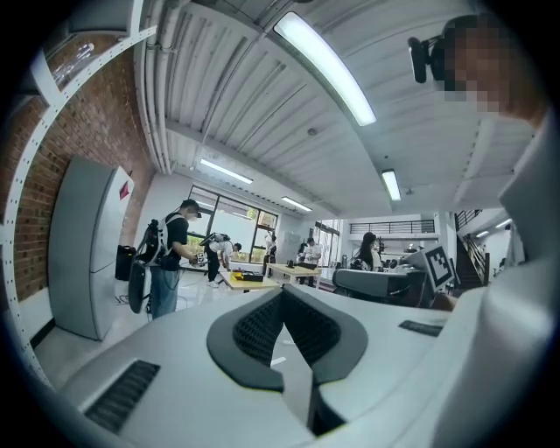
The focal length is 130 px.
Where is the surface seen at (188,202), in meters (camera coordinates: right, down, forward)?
(-1.027, -0.225, 1.282)

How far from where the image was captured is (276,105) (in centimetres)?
135.9

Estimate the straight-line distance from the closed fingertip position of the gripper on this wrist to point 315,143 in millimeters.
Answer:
2320

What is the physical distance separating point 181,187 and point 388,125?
4.728 m

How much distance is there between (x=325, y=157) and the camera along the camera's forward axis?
2.173 metres

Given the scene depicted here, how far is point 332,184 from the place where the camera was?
3.009 meters

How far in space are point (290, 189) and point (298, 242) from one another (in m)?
2.821

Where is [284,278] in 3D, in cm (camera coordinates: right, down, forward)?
(12.8, 204.1, 458.8)

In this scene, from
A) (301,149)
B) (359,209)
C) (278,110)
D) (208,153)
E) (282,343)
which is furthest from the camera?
(359,209)

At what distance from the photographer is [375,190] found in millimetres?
2784

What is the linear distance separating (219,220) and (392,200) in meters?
5.214

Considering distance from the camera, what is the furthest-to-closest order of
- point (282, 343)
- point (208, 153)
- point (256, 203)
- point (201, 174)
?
point (256, 203)
point (201, 174)
point (208, 153)
point (282, 343)

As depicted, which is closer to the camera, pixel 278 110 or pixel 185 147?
pixel 278 110

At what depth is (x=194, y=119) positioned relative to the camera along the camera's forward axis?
1.590 m

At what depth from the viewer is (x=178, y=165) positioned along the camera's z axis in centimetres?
301.5

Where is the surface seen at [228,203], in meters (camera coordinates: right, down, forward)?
(-1.799, -0.665, 4.325)

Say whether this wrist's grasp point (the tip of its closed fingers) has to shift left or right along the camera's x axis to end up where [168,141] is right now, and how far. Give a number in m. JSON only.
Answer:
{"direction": "left", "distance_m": 2.425}

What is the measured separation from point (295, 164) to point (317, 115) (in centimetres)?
116.8

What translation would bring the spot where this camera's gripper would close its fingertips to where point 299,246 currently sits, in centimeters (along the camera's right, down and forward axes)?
(76.4, 93.7, 534.6)

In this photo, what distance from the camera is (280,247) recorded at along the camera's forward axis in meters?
4.960

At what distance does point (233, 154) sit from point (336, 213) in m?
3.778

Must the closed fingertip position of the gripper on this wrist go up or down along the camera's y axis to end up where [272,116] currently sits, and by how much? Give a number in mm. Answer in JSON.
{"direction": "up", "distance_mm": 1528}

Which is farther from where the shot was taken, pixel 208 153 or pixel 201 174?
pixel 201 174

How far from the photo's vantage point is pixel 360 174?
7.849 feet

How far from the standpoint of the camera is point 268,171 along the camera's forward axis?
2792 mm

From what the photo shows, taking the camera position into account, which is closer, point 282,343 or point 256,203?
point 282,343

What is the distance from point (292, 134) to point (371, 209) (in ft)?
11.391
